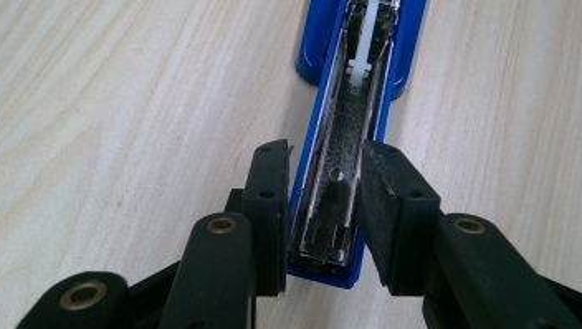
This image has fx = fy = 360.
I need to know which of the spot at pixel (369, 93) and the spot at pixel (167, 278) is farther from the camera. Answer in a sentence.
The spot at pixel (369, 93) is further.

In three-dimensional space, how far apart are the spot at pixel (131, 309) and the spot at pixel (290, 96)? Tell me briefly.
Approximately 11.3 centimetres.

Could you estimate how far the spot at pixel (210, 172) is from the camera? Answer in a sentence.
The depth is 14.5 centimetres.

Tell me the distance from the viewpoint to the spot at pixel (290, 96). Tell me briefly.
Roughly 15.8 centimetres.

Let me check the distance from the spot at pixel (167, 278) to the spot at pixel (250, 156). Tell me briefly.
Somewhere around 8.3 centimetres.

Tell me the distance from the camera to the spot at pixel (131, 309). Answer in a sentence.
The camera is 6.3 centimetres from the spot at pixel (131, 309).

How far would I have to move to get from the spot at pixel (463, 263) to the spot at pixel (369, 93) in a straight line? Tell me briefly.
Looks like 6.3 centimetres.

